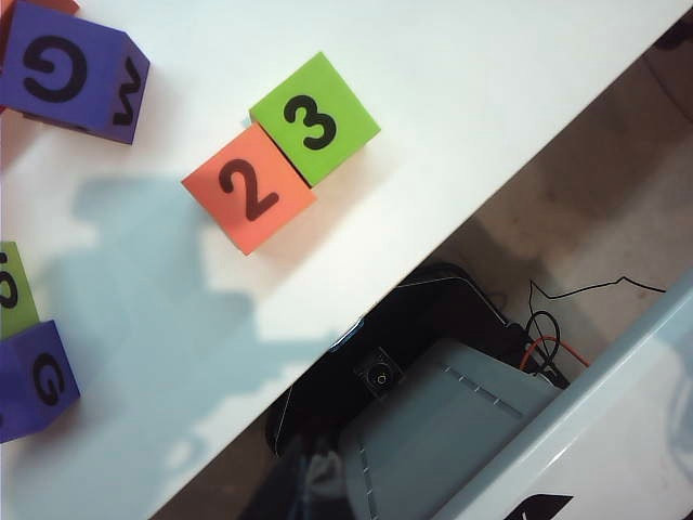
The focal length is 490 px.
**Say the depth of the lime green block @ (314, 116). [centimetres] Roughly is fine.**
Maybe 26 cm.

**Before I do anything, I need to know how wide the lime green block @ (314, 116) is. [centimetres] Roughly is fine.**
About 5 cm.

